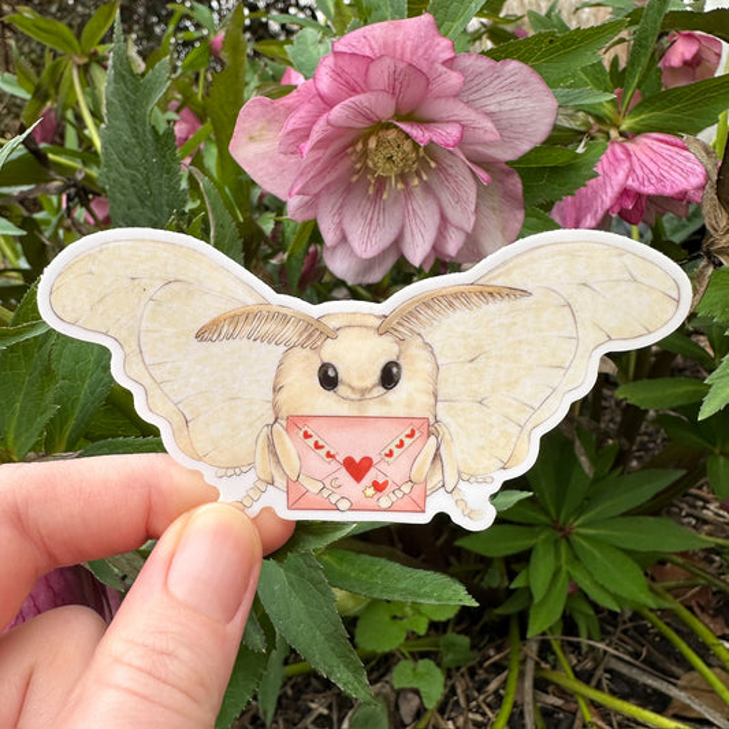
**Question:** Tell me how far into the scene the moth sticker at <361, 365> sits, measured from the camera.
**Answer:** Roughly 19.7 cm.

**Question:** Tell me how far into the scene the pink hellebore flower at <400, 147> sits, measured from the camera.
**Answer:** Roughly 22.8 cm.

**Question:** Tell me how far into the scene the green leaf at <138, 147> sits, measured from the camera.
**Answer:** Roughly 24.6 cm.

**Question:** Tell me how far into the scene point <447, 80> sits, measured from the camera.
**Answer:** Roughly 21.1 cm.

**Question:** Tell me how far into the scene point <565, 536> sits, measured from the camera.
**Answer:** Roughly 32.7 cm.

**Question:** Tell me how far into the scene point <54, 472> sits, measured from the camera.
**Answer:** Roughly 20.0 cm.

